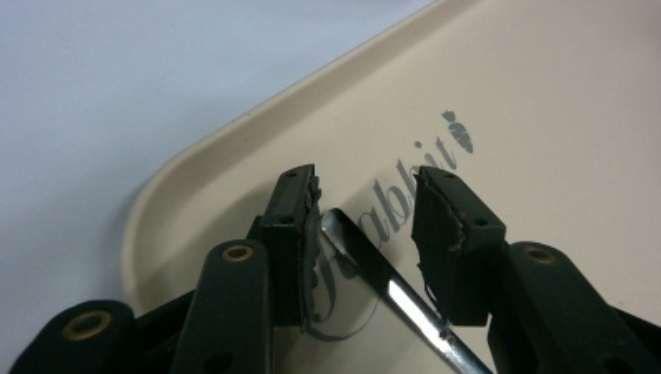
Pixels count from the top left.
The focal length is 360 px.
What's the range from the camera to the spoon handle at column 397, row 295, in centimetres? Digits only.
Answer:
10.7
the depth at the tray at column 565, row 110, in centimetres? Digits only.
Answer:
17.1
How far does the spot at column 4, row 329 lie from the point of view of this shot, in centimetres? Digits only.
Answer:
8.3
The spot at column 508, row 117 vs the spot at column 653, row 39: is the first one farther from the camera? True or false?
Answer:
False
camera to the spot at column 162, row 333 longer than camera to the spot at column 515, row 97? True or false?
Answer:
False
